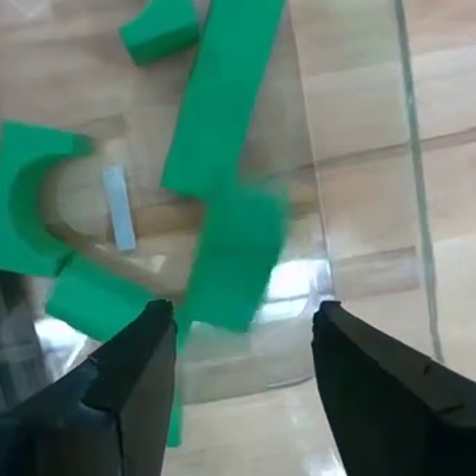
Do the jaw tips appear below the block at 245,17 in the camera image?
Yes.
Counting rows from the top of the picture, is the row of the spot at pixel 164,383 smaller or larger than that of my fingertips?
The row number is larger for the spot at pixel 164,383.
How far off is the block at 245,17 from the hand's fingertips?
Close to 13.3 cm.
